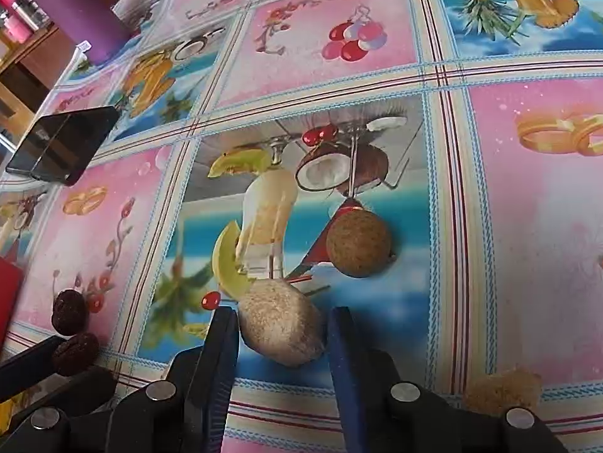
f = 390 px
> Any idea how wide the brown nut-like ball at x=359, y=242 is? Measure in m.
0.021 m
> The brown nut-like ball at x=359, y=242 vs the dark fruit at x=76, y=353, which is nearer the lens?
the brown nut-like ball
